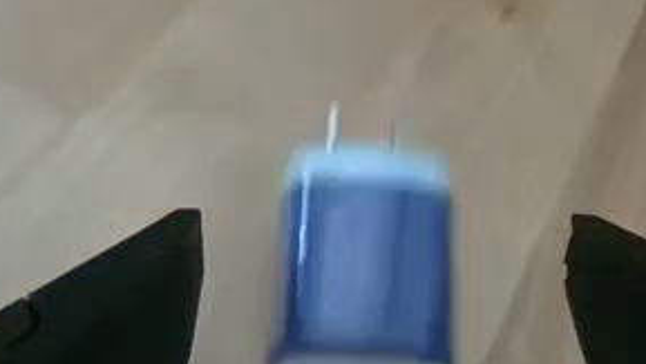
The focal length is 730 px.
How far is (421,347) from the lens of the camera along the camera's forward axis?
0.109m

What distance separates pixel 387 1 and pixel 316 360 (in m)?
0.099

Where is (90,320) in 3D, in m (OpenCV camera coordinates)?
(-0.022, 0.013, 0.071)

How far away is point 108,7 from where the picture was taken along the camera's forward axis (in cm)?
16.6

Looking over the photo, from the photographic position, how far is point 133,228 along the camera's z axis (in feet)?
0.463

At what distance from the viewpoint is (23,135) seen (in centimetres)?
14.8

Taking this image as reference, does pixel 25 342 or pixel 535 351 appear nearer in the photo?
pixel 25 342

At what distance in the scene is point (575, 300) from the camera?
0.342 ft

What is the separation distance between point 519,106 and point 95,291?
0.385ft

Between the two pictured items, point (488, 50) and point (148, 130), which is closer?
point (148, 130)

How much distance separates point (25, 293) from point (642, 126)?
13.8 cm

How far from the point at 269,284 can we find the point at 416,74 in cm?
6.1

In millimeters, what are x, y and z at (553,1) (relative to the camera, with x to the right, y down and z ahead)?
(59, -47, 184)

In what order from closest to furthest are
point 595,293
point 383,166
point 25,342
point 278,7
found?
point 25,342, point 595,293, point 383,166, point 278,7

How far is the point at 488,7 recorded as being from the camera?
180 millimetres

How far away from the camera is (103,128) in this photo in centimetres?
15.1

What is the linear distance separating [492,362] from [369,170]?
47 mm

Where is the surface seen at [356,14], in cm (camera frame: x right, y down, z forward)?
(0.8, -4.1, 17.4)

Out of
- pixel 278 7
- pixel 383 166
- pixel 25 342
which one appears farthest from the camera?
pixel 278 7

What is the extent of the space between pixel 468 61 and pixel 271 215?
6.2 cm

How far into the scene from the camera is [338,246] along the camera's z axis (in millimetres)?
114

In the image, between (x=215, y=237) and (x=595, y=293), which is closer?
(x=595, y=293)

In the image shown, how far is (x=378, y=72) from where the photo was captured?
167mm
